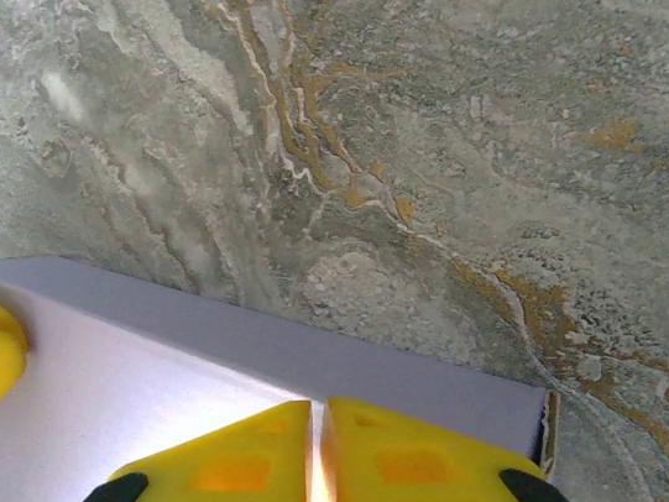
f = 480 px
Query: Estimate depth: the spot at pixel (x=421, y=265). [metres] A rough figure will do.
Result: roughly 0.12 metres
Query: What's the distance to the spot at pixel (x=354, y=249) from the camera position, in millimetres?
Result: roughly 133 millimetres
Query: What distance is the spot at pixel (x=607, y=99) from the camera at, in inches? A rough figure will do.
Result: roughly 4 inches
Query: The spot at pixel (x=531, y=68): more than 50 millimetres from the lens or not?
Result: yes
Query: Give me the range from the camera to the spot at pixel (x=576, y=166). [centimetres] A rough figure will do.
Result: roughly 10 centimetres
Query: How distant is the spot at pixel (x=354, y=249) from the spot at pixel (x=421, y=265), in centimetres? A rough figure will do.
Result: roughly 2 centimetres
